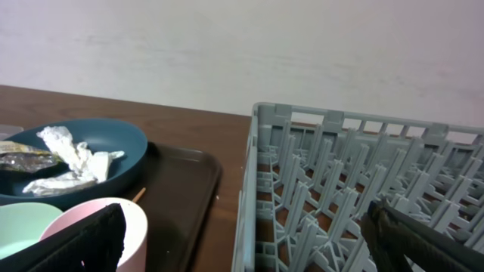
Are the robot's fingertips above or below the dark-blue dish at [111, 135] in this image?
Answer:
below
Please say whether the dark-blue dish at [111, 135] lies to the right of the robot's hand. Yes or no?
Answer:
no
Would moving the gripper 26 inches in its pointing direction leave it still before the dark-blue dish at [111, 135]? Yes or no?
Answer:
no
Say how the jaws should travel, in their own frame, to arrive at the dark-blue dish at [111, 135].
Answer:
left 8.8 inches, down 4.2 inches and forward 12.2 inches
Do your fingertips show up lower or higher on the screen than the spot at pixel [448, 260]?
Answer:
higher
